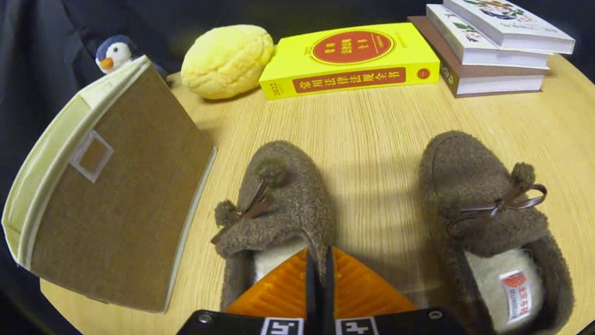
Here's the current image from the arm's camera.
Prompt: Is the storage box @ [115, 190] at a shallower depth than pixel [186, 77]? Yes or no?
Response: Yes.

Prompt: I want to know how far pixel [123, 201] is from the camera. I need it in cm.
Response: 18.4cm.

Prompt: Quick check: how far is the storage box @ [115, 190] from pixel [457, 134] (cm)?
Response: 29.0cm.

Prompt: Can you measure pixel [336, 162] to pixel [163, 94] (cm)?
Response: 20.3cm.

